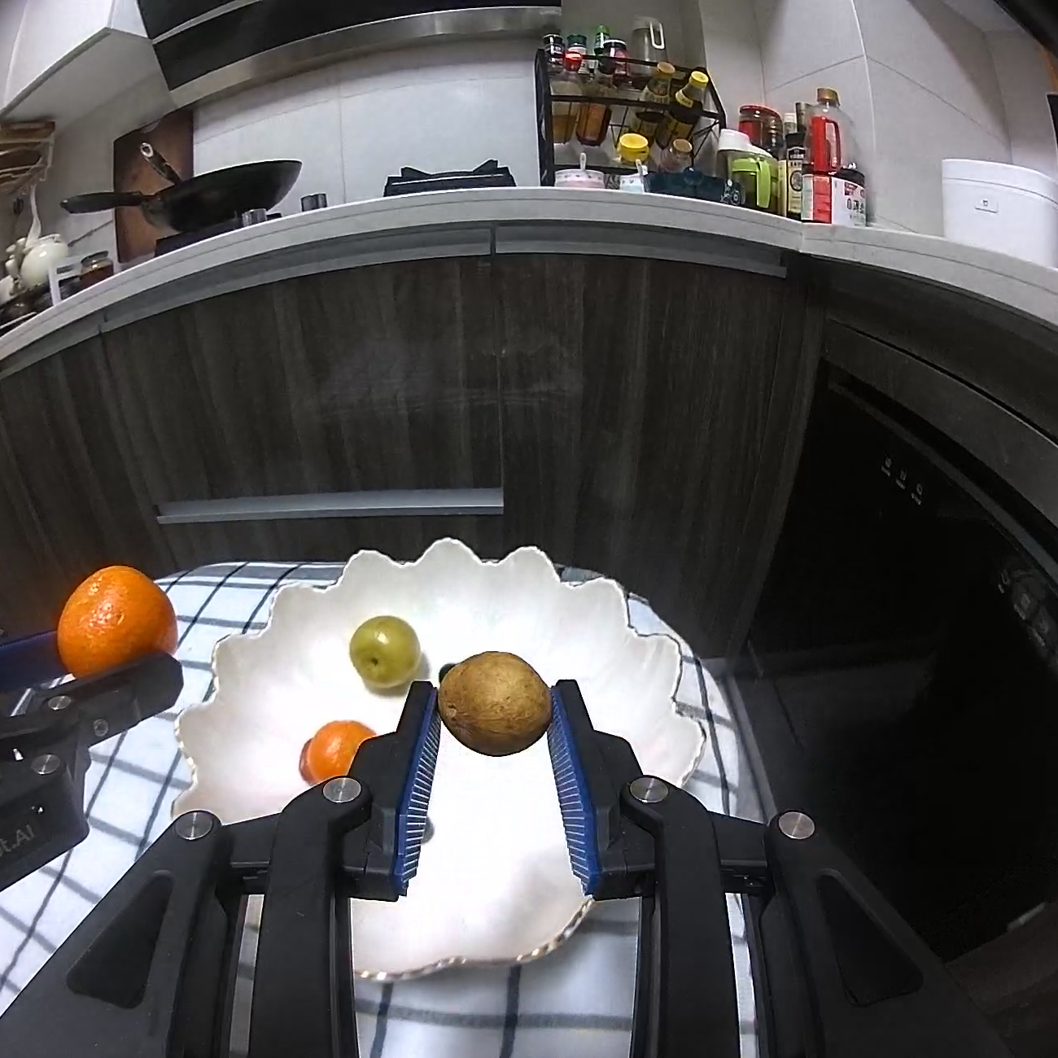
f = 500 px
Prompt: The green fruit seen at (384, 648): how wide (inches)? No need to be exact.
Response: Looks like 2 inches.

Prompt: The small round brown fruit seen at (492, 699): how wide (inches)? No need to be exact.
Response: Looks like 1 inch.

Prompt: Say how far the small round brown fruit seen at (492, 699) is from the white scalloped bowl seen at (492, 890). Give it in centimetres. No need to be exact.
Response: Best guess: 17 centimetres.

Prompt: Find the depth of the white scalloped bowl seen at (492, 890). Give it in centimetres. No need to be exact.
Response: The depth is 21 centimetres.

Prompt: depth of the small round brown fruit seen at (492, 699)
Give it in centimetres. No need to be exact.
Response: Depth: 11 centimetres.

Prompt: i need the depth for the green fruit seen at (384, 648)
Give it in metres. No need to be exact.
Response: Looks like 0.31 metres.

